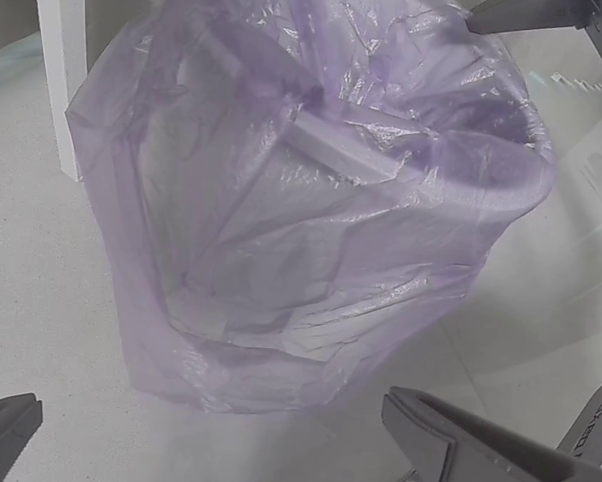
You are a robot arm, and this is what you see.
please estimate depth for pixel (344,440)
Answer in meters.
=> 0.307
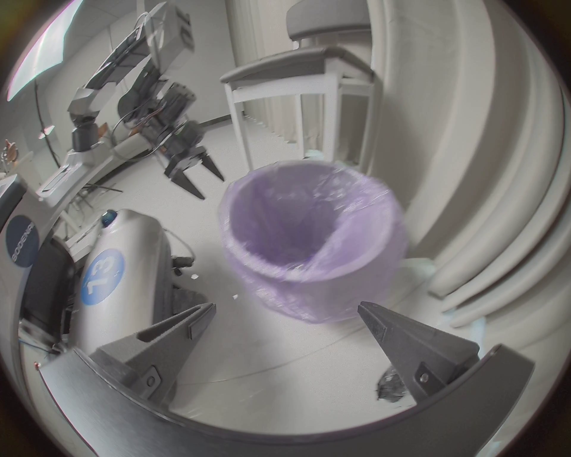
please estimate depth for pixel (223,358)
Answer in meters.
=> 0.254
